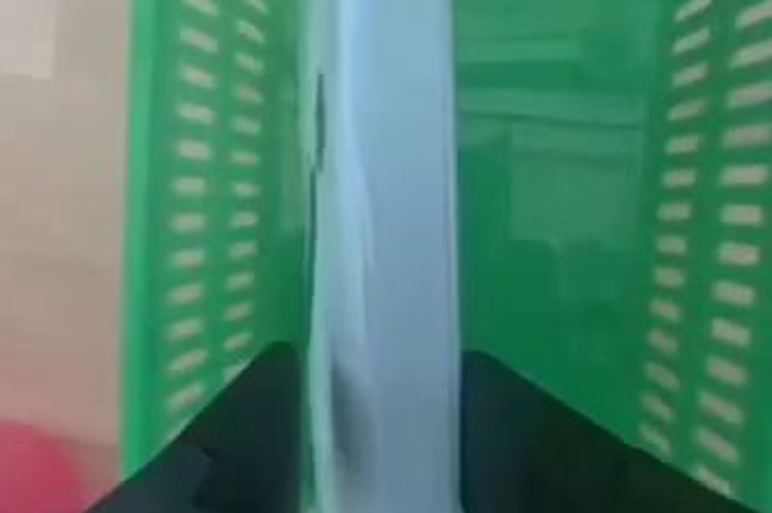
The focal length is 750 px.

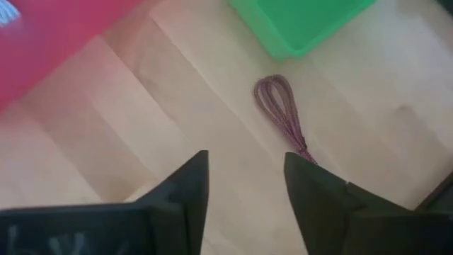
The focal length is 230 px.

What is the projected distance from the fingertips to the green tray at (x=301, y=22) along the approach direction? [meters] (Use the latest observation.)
Something like 0.145 metres.

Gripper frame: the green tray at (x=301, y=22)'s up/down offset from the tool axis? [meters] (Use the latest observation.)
You need 0.072 metres up.

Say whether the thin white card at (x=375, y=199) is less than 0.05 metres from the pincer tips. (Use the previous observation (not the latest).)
yes

